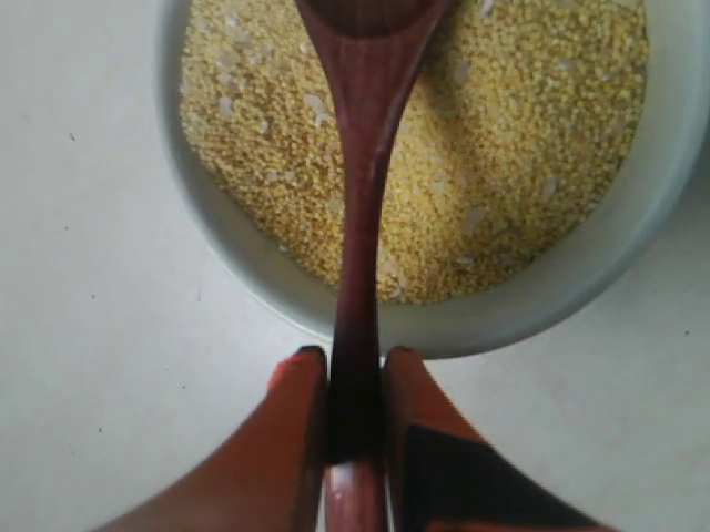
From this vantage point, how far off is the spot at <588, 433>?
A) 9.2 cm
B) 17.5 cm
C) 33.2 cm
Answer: B
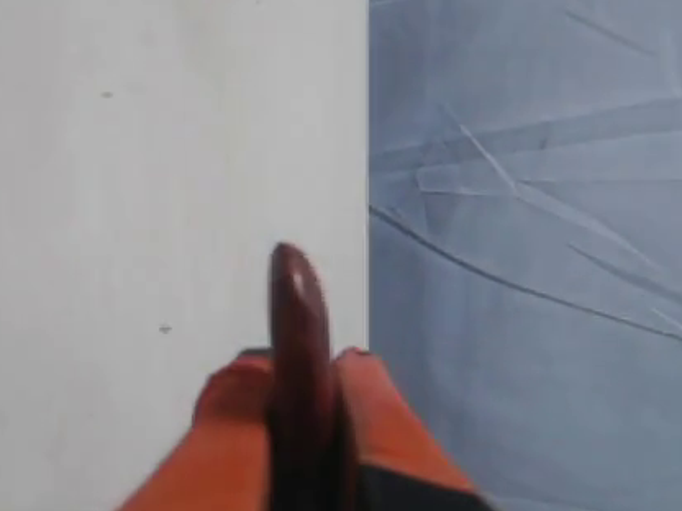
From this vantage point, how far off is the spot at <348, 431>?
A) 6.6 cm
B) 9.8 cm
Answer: B
